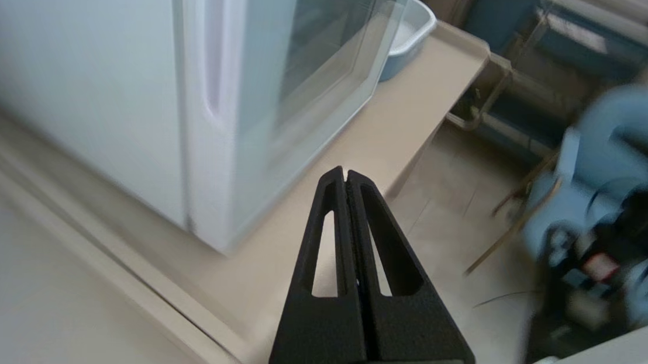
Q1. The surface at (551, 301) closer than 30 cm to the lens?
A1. No.

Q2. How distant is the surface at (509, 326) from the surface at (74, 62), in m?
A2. 1.755 m.

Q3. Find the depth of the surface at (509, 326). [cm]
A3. 158.3 cm.

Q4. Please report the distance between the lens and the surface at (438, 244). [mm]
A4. 1734 mm.

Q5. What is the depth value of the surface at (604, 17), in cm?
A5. 161.5 cm.

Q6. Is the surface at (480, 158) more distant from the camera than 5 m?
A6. No.

